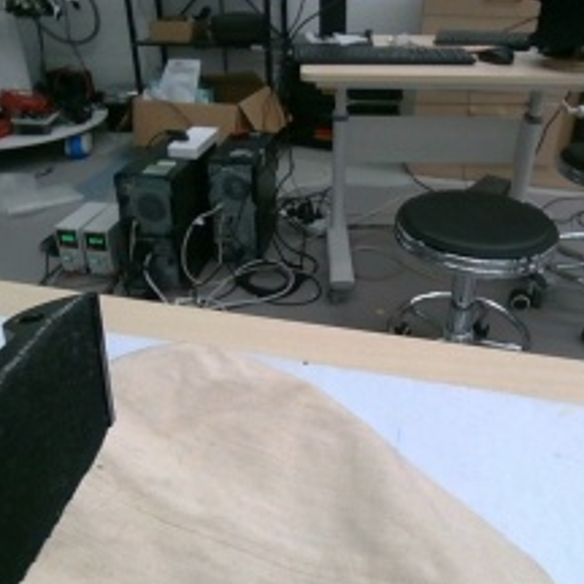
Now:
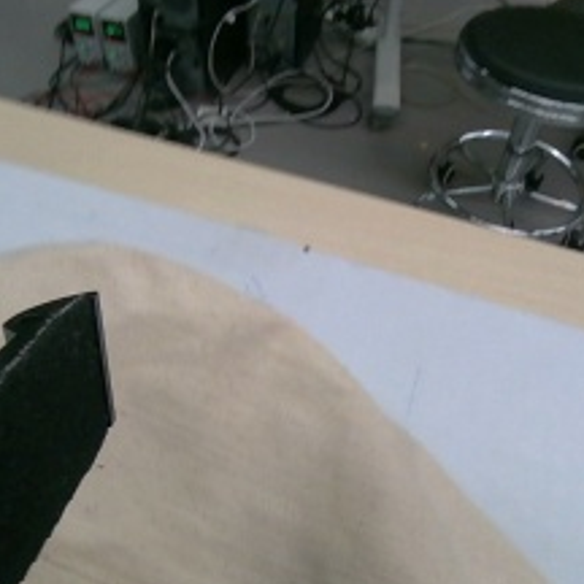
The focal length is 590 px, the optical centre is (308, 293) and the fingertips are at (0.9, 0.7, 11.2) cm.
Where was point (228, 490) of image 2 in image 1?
[285, 487]
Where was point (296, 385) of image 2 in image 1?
[319, 421]
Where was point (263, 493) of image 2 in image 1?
[308, 487]
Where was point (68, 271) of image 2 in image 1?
[171, 359]
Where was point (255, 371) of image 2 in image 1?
[292, 414]
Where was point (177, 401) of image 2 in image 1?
[246, 433]
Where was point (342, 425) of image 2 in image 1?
[352, 439]
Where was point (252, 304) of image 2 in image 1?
[285, 374]
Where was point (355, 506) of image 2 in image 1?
[369, 483]
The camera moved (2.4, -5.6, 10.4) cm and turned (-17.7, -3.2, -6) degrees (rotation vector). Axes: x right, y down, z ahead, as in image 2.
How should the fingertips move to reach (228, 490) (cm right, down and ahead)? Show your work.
Match in image 1: (285, 487)
Lens distortion: small
With the camera's turn undone = (285, 487) rotated by (17.7, 3.2, 6) degrees = (309, 297)
Shift in y = 297 - 490 = -193 px
Pixels from centre = 297 - 293 = 4 px
Depth = (focal length * move down - pixels from centre * move ahead) / shift = (590 * (-5.6) - 4 * 10.4) / (-193) = (-3304 - 41.6) / (-193) = -3345.6 / (-193) = 17.3 cm
Right of the camera = (x - centre x) * depth / focal length = (228 - 308) * 17.3 / 590 = -2.3 cm
Down from the camera = (y - centre y) * depth / focal length = (490 - 293) * 17.3 / 590 = 5.8 cm
Offset = (right, down, depth) - fingertips = (-2.3, 5.8, 17.3) - (0.9, 0.7, 11.2) = (-3.2, 5.1, 6.1) cm
Between the fingers? no
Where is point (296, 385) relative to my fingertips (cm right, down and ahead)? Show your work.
Match in image 1: (319, 421)
Lens distortion: small
With the camera's turn undone = (319, 421) rotated by (17.7, 3.2, 6) degrees = (348, 239)
Shift in y = 239 - 385 = -146 px
Pixels from centre = 239 - 293 = -54 px
Depth = (focal length * move down - pixels from centre * move ahead) / shift = (590 * (-5.6) - (-54) * 10.4) / (-146) = (-3304 - (-561.6)) / (-146) = -2742.4 / (-146) = 18.8 cm
Right of the camera = (x - centre x) * depth / focal length = (296 - 308) * 18.8 / 590 = -0.4 cm
Down from the camera = (y - centre y) * depth / focal length = (385 - 293) * 18.8 / 590 = 2.9 cm
Offset = (right, down, depth) - fingertips = (-0.4, 2.9, 18.8) - (0.9, 0.7, 11.2) = (-1.3, 2.2, 7.6) cm
Between the fingers? no
